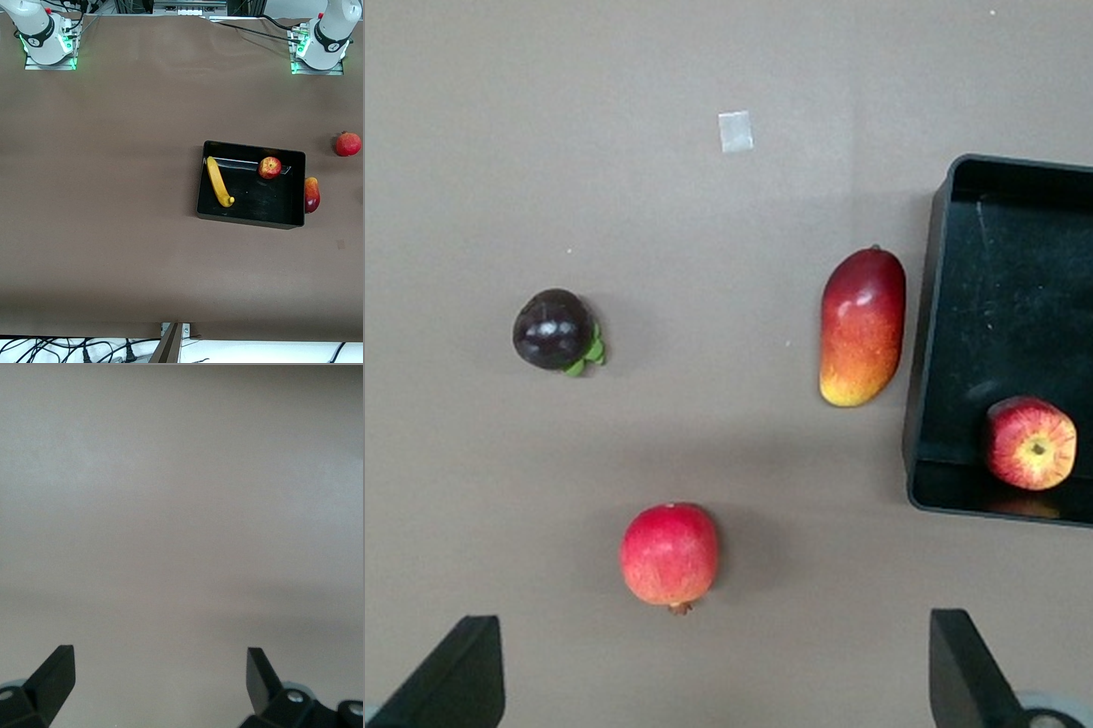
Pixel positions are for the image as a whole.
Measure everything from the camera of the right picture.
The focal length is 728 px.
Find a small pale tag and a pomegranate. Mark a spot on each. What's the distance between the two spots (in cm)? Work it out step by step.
Small pale tag: pixel (737, 131), depth ≈ 56.7 cm
Pomegranate: pixel (671, 553), depth ≈ 55.0 cm
Difference in the image plane ≈ 32.9 cm
Depth difference = 56.7 - 55.0 = 1.7 cm
Distance = √(difference in the image plane² + depth difference²) = √(32.9² + 1.7²) = 32.9 cm
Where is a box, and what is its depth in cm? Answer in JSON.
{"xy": [946, 461], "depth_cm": 59.6}
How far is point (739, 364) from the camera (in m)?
0.591
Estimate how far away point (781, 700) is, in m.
0.628
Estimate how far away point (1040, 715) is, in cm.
10.8
